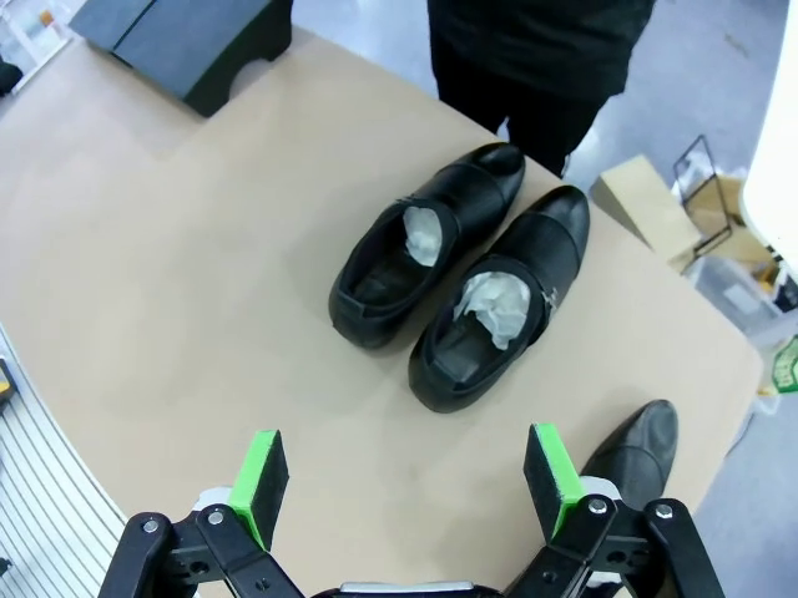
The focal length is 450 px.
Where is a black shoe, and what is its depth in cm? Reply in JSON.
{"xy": [380, 283], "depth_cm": 41.9}
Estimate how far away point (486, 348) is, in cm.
39.9
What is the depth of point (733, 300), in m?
1.297
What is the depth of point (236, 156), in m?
0.499
